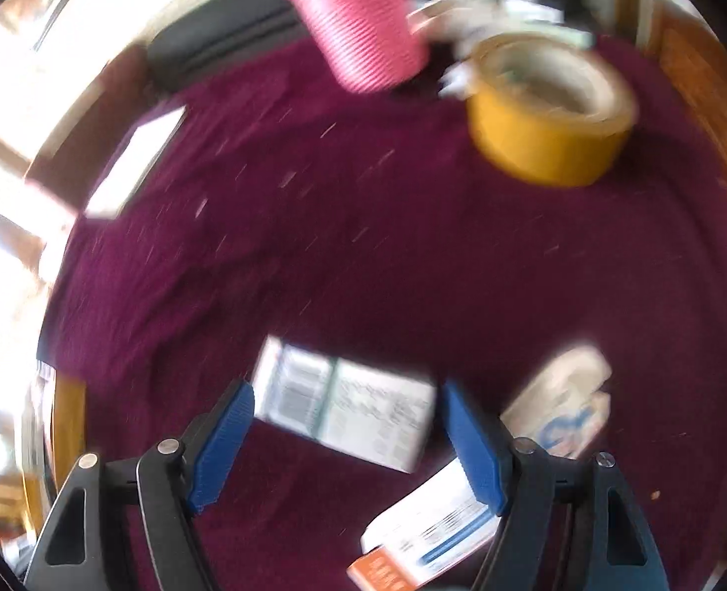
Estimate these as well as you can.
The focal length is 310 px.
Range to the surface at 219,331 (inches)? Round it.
9 inches
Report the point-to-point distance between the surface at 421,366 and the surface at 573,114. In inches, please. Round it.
8 inches
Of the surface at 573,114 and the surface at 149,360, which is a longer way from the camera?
The surface at 149,360
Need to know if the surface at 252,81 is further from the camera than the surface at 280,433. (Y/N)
Y
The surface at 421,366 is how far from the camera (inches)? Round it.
7 inches
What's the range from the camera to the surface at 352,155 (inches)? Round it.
9 inches
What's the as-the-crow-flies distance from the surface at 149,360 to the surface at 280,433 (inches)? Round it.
6 inches
